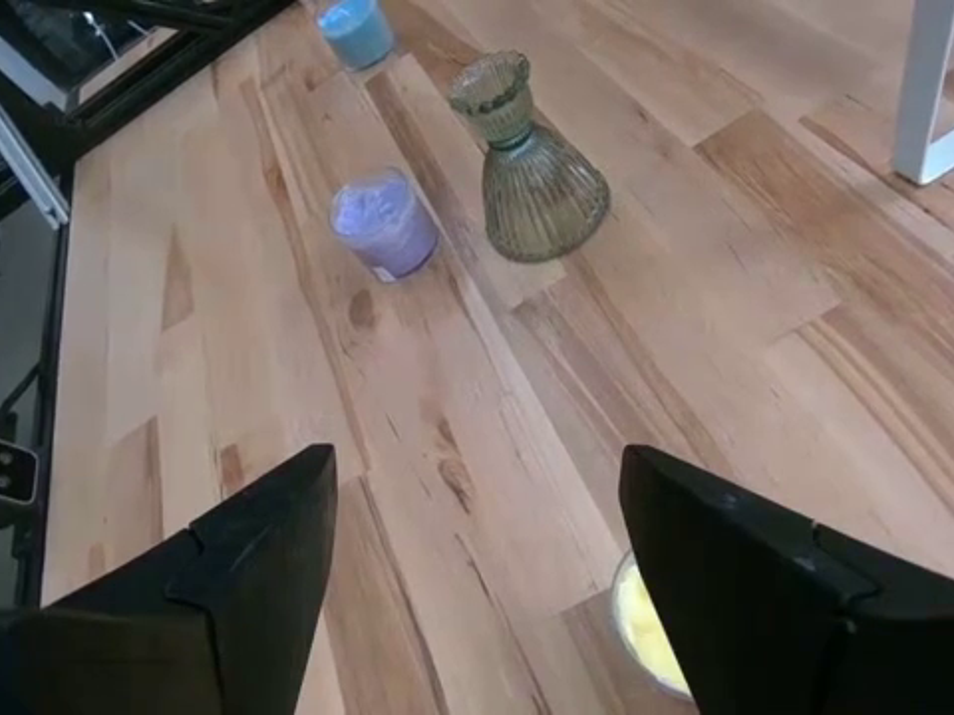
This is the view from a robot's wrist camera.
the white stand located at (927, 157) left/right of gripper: Right.
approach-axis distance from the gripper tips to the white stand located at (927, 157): 175 millimeters.
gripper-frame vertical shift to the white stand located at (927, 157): Up: 42 millimeters.
